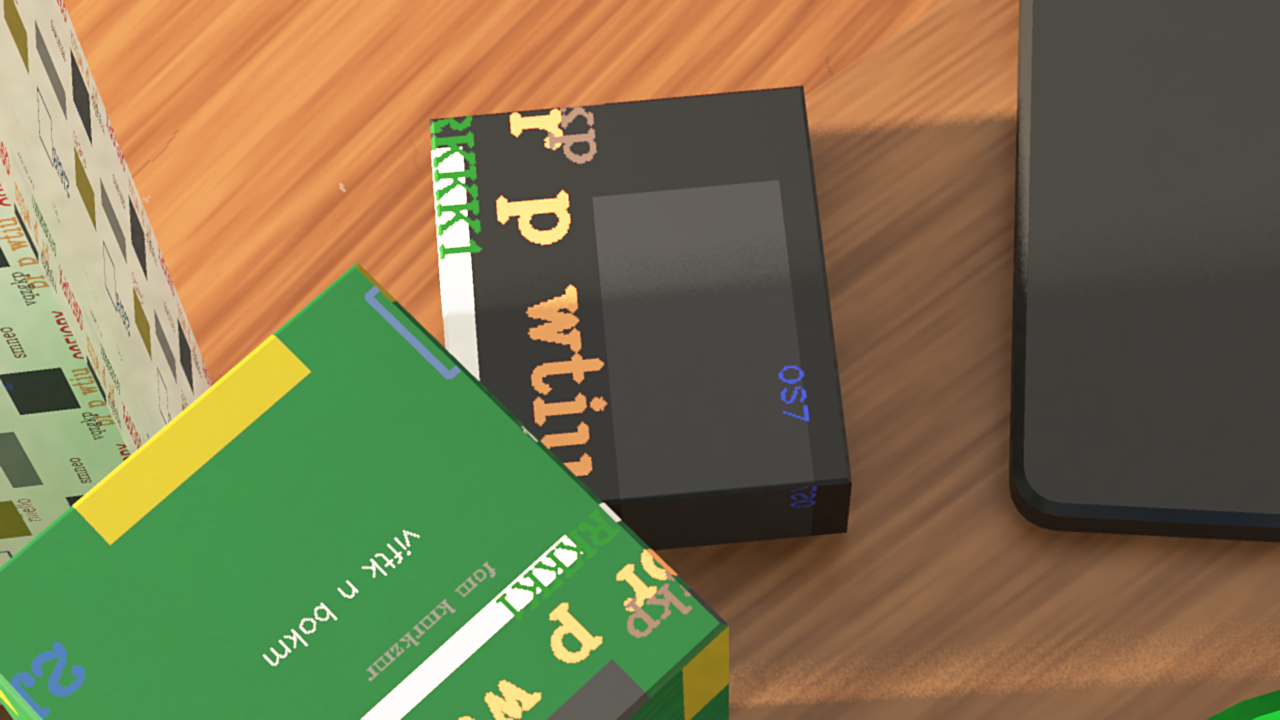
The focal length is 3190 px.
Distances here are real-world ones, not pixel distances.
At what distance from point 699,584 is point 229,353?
104 mm

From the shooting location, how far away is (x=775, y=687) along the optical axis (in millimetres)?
597

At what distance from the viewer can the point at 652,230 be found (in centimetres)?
60.2

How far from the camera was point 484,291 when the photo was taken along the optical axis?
59.8 centimetres

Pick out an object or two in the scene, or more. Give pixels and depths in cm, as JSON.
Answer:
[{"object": "box", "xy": [654, 305], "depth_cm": 59.6}]

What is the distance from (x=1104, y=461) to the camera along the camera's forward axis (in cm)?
60.0

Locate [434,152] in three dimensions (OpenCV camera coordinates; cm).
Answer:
(-3.9, -4.0, 61.0)

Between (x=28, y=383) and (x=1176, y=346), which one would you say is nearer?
(x=28, y=383)

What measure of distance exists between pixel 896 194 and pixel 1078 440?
0.220 feet

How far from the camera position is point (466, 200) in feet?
1.987

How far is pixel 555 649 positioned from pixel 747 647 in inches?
8.63

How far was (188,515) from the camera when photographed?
391mm

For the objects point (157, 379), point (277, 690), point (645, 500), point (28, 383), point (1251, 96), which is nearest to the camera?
point (277, 690)

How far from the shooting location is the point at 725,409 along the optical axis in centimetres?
58.8

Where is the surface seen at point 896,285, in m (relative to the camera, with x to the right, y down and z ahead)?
(0.051, -0.015, 0.628)

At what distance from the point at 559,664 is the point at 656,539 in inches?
8.61

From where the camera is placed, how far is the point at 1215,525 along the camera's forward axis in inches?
23.50

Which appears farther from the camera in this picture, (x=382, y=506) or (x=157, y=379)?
(x=157, y=379)
